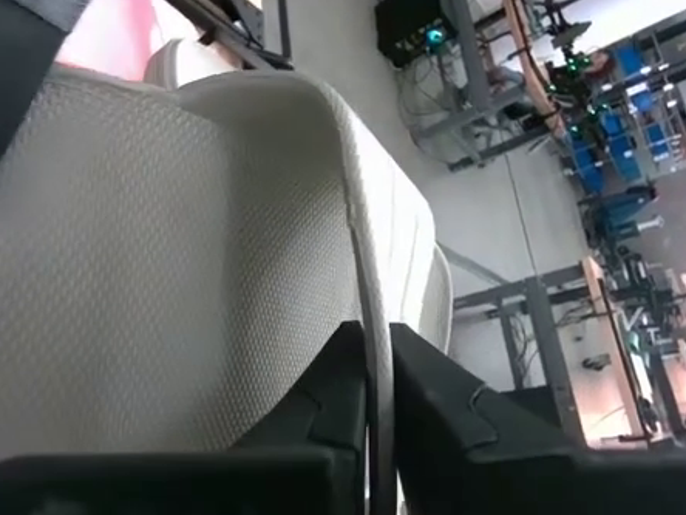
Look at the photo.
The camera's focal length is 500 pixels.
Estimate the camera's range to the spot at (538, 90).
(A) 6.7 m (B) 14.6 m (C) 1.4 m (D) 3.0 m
(D)
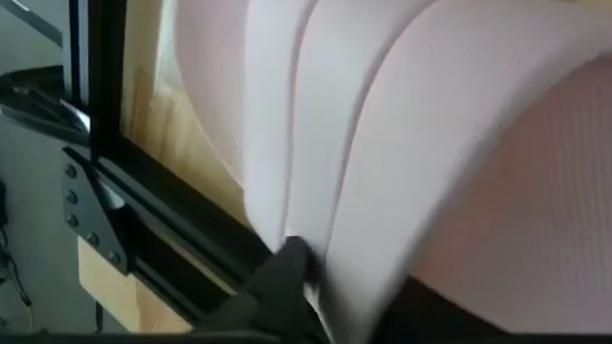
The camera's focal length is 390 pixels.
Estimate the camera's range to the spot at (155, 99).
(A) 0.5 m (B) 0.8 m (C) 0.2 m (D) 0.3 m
(C)
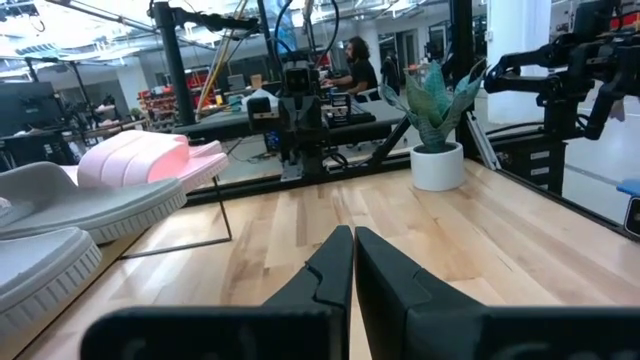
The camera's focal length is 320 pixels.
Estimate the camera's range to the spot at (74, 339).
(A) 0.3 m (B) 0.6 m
(A)
